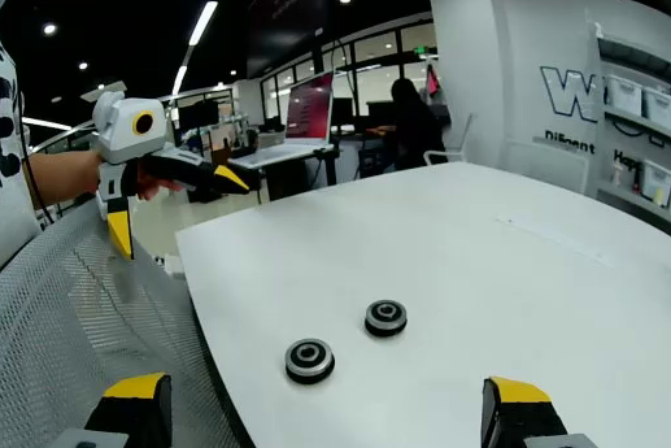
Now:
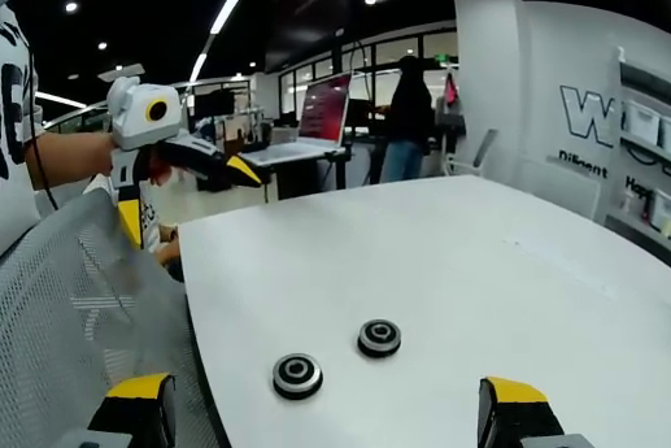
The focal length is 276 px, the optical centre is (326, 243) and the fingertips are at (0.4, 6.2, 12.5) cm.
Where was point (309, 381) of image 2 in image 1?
[321, 364]
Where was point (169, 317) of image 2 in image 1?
[170, 321]
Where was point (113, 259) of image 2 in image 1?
[108, 269]
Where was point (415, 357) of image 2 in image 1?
[422, 335]
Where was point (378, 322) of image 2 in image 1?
[383, 302]
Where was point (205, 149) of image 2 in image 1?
[192, 161]
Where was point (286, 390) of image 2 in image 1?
[299, 374]
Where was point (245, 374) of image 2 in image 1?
[257, 364]
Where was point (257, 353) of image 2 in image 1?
[266, 342]
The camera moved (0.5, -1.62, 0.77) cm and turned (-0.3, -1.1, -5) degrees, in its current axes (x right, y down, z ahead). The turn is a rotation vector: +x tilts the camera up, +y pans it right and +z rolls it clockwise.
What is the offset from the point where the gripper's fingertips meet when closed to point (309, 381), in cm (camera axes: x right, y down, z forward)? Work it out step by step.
In image 1: (321, 364)
Lens distortion: too large to triangulate
Depth by eye ≈ 21.3 cm
Right of the camera ≈ -1.5 cm
Down from the camera ≈ 11.7 cm
From the fingertips = (right, down, depth) - fingertips = (-1.5, 11.7, 21.3) - (0.4, 6.2, 12.5) = (-1.9, 5.5, 8.8) cm
Between the fingers? no
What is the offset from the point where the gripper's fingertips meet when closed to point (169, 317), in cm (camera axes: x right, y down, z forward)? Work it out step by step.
In image 1: (170, 321)
Lens distortion: too large to triangulate
Depth by eye ≈ 28.7 cm
Right of the camera ≈ -19.1 cm
Down from the camera ≈ 9.0 cm
From the fingertips = (right, down, depth) - fingertips = (-19.1, 9.0, 28.7) - (0.4, 6.2, 12.5) = (-19.5, 2.8, 16.2) cm
Between the fingers? no
